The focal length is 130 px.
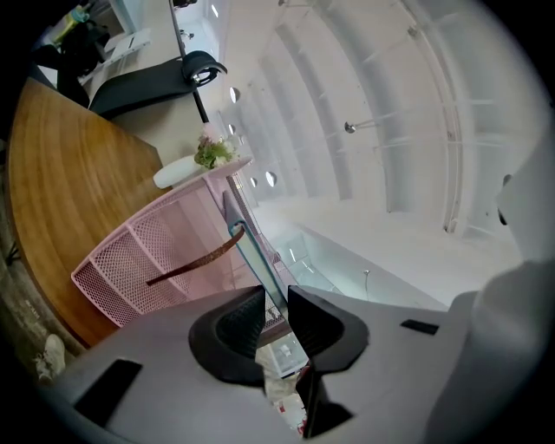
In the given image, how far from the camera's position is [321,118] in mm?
2677

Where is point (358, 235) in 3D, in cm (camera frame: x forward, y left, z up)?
(208.3, -139.5, -25.3)

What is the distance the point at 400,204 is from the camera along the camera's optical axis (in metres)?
2.02

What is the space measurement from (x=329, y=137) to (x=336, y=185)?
1.28 m

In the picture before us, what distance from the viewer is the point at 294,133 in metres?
3.78

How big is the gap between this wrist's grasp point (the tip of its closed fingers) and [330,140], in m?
3.71

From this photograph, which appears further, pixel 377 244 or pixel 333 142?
pixel 333 142

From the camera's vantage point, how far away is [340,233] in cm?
233.9

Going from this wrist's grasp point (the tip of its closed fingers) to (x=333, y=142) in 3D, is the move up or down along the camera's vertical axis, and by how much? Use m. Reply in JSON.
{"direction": "up", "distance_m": 2.015}

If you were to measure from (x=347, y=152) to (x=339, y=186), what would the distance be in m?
0.95

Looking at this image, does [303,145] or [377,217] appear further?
[303,145]

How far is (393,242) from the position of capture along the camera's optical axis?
160.5 cm

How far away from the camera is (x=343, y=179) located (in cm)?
315.5

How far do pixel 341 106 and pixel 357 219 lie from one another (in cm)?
251.6

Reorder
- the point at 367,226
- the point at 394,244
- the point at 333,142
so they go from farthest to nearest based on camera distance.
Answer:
the point at 333,142, the point at 367,226, the point at 394,244

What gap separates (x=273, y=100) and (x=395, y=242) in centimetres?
512.4

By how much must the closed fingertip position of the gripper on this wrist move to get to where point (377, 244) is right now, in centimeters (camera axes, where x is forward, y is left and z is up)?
(160.7, -150.5, -31.4)

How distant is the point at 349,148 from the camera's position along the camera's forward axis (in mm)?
2583

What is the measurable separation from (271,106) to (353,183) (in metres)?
3.74

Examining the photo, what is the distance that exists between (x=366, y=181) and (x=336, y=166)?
0.92 meters

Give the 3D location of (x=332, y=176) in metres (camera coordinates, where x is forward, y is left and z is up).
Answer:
(3.399, -1.496, 1.243)

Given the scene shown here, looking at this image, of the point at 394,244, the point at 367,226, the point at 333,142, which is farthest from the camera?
the point at 333,142

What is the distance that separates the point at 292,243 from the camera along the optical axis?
390.0 cm

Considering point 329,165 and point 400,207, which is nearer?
point 400,207

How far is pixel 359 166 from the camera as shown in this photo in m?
2.56

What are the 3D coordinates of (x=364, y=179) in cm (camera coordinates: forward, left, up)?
(257.9, -193.5, 94.8)
